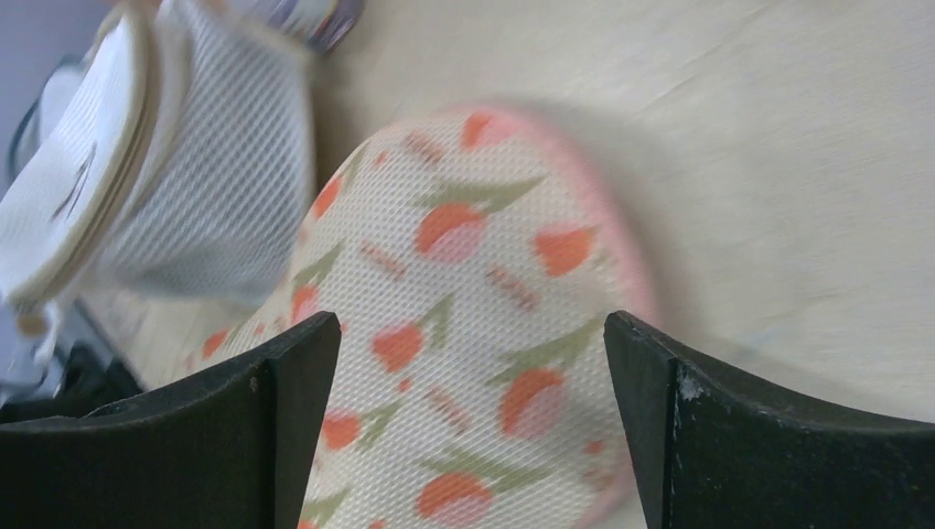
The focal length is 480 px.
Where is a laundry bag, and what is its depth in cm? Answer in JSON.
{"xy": [153, 206], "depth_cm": 19.7}
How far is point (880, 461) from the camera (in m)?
0.049
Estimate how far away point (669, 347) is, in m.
0.110
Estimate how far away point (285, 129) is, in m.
0.231
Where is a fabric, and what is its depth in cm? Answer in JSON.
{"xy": [465, 258], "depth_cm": 17.1}
